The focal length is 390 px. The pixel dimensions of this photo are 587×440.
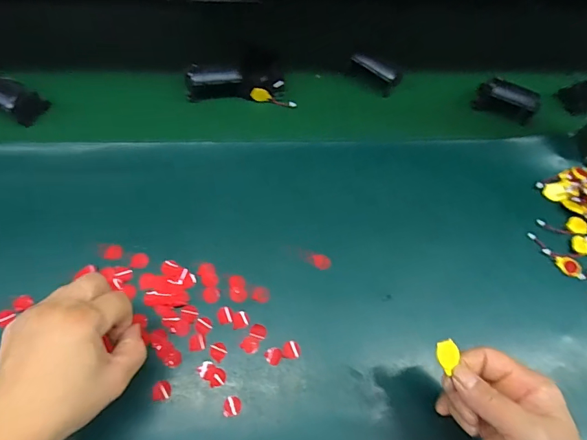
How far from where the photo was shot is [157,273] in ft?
1.27

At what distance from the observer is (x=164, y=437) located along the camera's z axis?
321mm

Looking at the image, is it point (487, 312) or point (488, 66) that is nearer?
point (487, 312)

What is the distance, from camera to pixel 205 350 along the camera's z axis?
359mm

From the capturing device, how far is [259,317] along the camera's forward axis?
377 millimetres

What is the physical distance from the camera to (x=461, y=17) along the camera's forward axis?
784 mm

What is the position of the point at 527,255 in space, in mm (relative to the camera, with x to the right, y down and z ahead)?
(256, 39, 452)

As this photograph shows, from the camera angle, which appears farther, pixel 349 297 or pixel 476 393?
pixel 349 297

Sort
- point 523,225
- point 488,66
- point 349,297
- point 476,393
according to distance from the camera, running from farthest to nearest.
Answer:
point 488,66 → point 523,225 → point 349,297 → point 476,393

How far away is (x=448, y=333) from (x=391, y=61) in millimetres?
659

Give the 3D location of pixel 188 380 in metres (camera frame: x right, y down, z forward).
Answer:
(-0.095, 0.144, 0.346)

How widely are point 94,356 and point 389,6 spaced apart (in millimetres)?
846

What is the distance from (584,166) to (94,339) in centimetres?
57.1

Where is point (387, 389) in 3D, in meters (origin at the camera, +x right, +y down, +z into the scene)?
(0.085, 0.155, 0.366)

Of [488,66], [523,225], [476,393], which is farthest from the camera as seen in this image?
[488,66]

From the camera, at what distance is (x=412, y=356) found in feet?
1.27

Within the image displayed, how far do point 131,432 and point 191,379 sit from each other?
6.2 centimetres

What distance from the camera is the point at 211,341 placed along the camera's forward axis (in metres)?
0.36

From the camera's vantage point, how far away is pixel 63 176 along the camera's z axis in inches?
16.41

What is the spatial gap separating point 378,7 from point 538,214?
57.5 cm

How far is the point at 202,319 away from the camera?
14.63 inches

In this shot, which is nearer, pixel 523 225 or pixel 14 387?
pixel 14 387

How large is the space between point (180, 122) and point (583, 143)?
0.53 m
